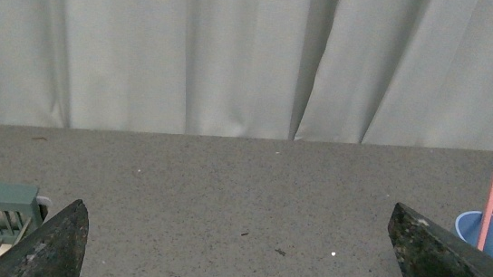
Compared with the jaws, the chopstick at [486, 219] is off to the right.
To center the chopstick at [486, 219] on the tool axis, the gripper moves 10.2in right and 6.4in down.
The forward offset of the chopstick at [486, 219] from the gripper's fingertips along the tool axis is 7.1in.
